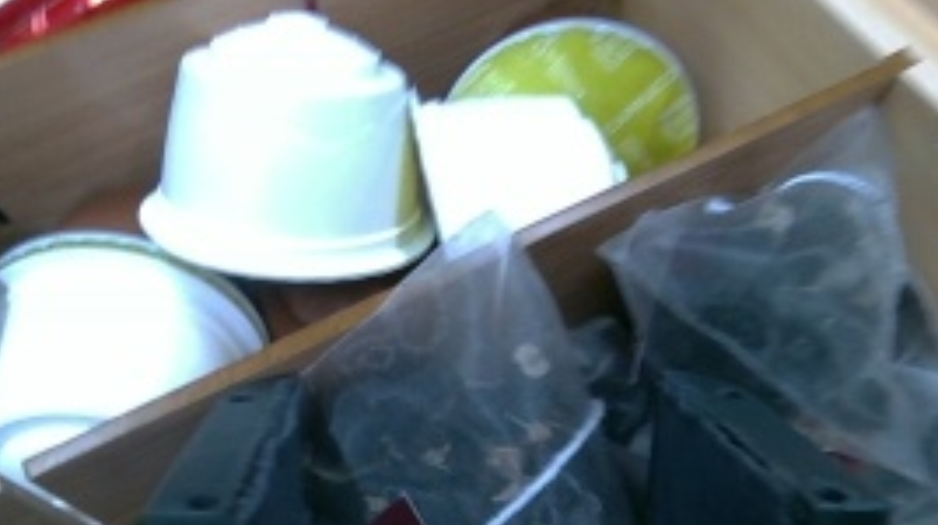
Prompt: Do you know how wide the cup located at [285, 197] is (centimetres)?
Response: About 4.1cm

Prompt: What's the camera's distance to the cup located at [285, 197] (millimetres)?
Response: About 119mm

